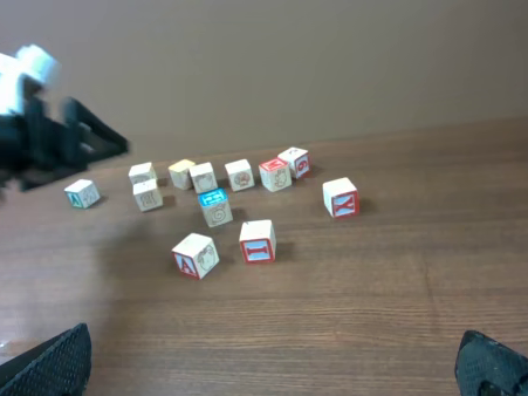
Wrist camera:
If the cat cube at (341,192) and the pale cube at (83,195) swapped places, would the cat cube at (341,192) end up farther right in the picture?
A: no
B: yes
A
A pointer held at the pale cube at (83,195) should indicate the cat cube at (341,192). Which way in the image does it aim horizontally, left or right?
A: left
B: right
B
